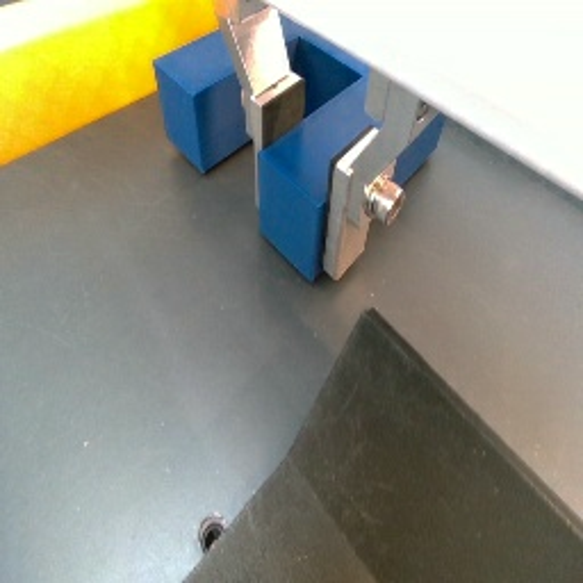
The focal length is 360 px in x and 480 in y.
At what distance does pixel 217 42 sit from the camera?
0.598ft

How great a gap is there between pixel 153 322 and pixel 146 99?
0.125 m

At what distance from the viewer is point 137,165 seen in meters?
0.179

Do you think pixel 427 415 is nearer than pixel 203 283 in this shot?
Yes

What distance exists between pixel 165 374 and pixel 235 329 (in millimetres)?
28

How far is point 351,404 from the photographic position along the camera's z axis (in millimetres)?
94

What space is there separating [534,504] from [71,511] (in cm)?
11.7

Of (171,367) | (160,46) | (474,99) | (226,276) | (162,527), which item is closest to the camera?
(474,99)

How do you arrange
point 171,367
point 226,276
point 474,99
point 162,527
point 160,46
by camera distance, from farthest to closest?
point 160,46 > point 226,276 > point 171,367 > point 162,527 > point 474,99

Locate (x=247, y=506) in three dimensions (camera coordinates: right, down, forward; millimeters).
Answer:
(-10, 44, 98)

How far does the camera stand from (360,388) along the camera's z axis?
0.092 meters

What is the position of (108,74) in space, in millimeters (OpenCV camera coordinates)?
(-95, -89, 191)

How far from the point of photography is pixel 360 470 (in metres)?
0.092

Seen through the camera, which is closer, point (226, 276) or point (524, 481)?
point (524, 481)

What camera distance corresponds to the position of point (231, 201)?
16.8cm

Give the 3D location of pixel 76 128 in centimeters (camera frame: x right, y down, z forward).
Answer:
(-11.3, -6.7, 19.2)

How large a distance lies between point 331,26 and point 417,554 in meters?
0.095

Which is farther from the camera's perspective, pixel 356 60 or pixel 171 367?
pixel 356 60

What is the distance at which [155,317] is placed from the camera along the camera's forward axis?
13.5cm

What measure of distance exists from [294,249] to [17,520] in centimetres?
11.1

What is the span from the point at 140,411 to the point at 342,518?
69mm

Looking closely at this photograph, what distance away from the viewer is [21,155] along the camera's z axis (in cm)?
17.9

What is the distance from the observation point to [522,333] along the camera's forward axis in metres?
0.137
